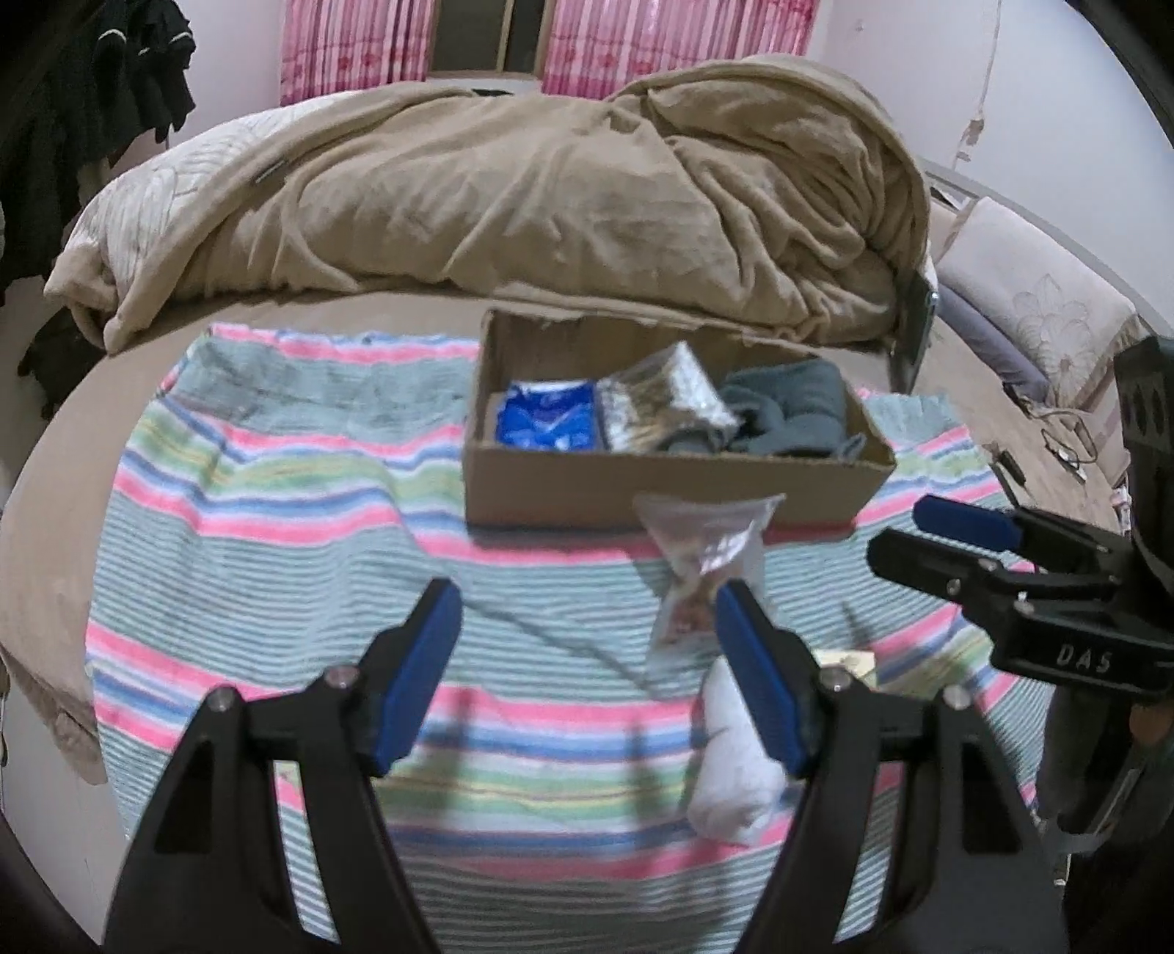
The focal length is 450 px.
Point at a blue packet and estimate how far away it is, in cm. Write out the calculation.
Location: (544, 415)
Edge pixels: (498, 416), (595, 416)
Apparent size = 595 - 498 = 97 px
True size ≈ 5.8 cm
Distance = focal length * true size / apparent size = 450 * 5.8 / 97 = 26.9 cm
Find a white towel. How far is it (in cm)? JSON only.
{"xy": [739, 783], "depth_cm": 13.6}
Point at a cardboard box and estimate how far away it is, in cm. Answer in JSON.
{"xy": [511, 488], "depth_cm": 21.1}
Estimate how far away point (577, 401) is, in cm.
27.8
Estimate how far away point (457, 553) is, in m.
0.221
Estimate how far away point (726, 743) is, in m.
0.157
